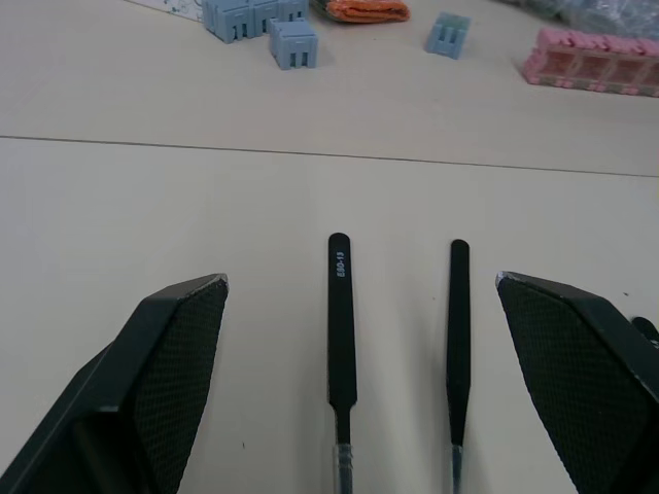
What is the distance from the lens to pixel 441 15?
312 mm

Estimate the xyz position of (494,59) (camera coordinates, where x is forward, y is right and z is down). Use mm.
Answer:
(341, 140, -158)

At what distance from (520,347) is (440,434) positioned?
53mm

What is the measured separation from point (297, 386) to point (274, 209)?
8.8 cm

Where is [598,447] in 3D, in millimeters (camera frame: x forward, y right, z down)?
(66, 44, 33)

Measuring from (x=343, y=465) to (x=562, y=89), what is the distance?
325 mm

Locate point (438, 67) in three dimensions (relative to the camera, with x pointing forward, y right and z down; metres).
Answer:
(0.322, 0.086, -0.143)

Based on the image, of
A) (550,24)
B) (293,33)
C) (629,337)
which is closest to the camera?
(629,337)

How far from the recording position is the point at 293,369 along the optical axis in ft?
0.46

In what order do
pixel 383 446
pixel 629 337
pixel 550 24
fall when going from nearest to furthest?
1. pixel 629 337
2. pixel 383 446
3. pixel 550 24

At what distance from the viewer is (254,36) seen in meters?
0.31

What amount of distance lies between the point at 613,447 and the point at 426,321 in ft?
0.32

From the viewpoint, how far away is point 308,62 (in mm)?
287

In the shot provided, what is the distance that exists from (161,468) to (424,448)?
89mm

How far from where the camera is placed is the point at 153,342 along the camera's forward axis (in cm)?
6.5

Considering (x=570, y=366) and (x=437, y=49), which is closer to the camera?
(x=570, y=366)

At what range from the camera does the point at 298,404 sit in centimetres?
13.3

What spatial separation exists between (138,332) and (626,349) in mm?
78

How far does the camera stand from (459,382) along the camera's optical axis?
0.459 feet

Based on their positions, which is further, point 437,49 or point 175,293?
point 437,49

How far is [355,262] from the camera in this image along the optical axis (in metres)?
0.18

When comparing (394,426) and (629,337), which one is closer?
(629,337)

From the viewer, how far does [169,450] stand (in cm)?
6.8
